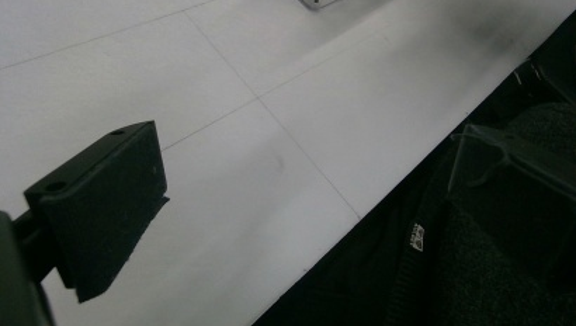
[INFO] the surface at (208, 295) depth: 6.1 inches.
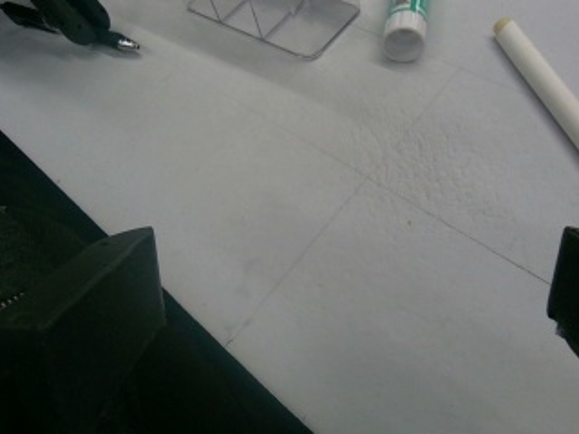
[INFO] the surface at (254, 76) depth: 10.1 inches.
